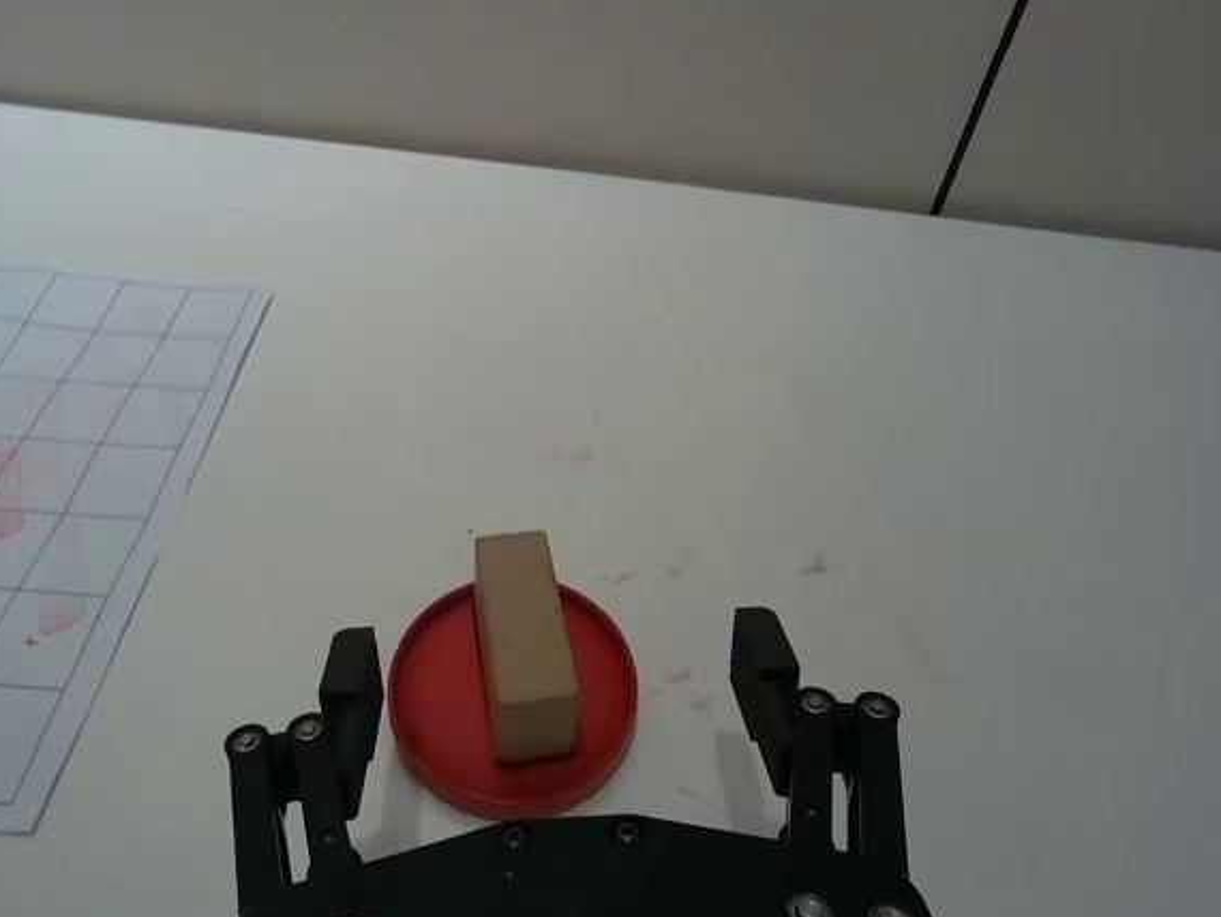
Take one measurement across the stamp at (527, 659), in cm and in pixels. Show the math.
Real size ≈ 6.2 cm
Opposite edges: (512, 534), (540, 759)
Apparent size = √((540 - 512)² + (759 - 534)²) = 227 px
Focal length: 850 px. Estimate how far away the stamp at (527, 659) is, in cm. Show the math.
Distance from the camera = focal length · real size / apparent size = 850 · 6.2 / 227 = 23.2 cm
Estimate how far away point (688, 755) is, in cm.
24.9
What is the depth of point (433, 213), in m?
0.379
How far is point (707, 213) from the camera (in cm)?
39.2
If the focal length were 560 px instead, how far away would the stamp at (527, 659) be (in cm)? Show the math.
Distance from the camera = focal length · real size / apparent size = 560 · 6.2 / 227 = 15.3 cm
